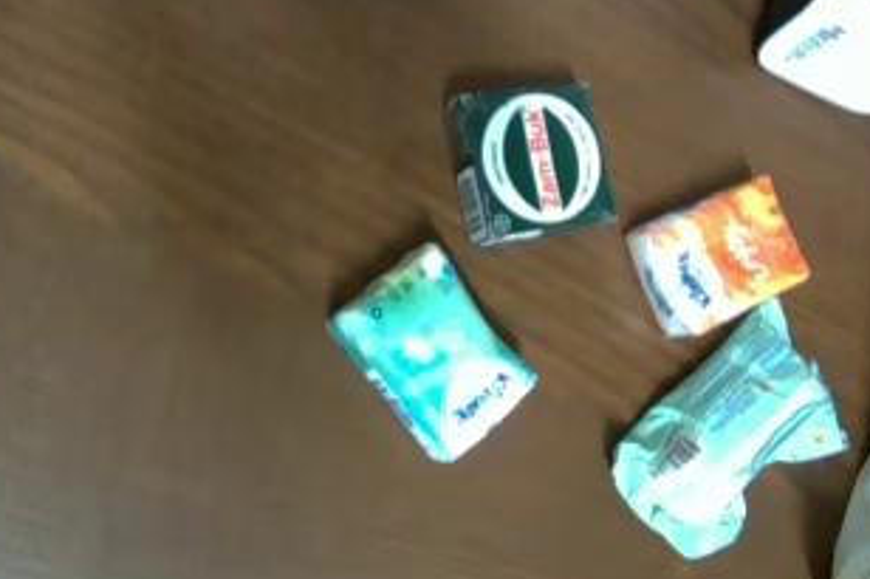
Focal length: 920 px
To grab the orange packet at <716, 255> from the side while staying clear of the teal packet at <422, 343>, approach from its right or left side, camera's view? right
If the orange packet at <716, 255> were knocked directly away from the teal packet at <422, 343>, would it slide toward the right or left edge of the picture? right
